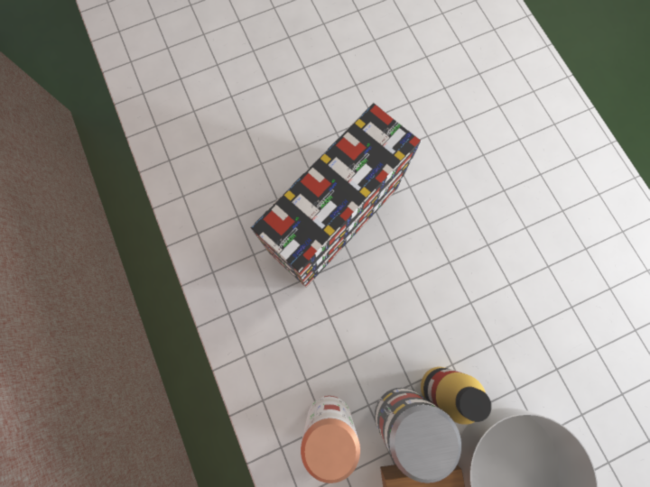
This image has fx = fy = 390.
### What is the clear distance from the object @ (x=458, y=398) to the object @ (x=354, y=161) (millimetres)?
181 mm

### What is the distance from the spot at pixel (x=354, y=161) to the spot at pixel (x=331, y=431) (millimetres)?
255 mm

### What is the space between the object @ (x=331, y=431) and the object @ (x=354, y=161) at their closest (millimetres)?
134 mm

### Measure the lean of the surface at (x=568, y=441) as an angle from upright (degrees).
3 degrees

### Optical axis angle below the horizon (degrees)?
77 degrees

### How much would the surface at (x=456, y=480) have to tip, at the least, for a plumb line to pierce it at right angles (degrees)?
0 degrees

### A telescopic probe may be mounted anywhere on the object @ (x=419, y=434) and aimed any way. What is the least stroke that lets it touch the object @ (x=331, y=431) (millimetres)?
28 mm

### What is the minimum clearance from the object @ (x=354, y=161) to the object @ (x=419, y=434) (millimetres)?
161 mm

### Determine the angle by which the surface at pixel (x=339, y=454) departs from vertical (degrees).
90 degrees

